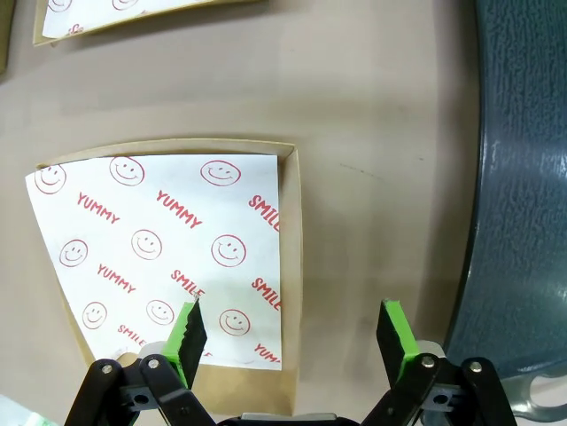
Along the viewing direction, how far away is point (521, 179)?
13.4 centimetres or so.
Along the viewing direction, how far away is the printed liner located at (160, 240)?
16.1 centimetres or so.
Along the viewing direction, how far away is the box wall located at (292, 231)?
15.9 centimetres or so.
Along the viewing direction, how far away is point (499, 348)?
16.3 centimetres or so.
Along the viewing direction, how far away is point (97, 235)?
15.0 centimetres or so.
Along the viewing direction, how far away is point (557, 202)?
13.5 centimetres or so.
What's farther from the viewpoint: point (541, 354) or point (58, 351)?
The more distant is point (58, 351).
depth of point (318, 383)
The depth is 18.6 centimetres.
